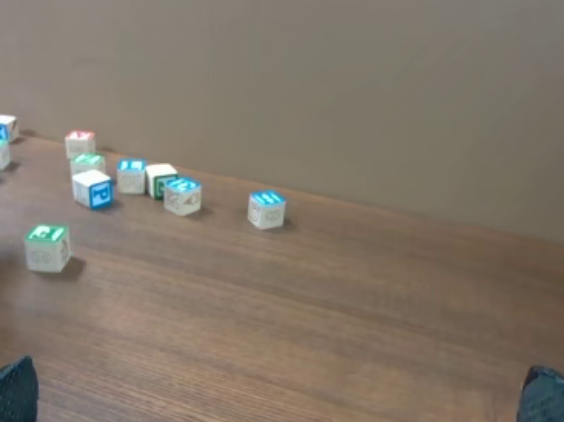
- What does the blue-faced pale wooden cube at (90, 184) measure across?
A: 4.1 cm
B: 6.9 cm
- A
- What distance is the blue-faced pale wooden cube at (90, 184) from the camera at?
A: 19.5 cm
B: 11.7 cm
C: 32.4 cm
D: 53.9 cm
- D
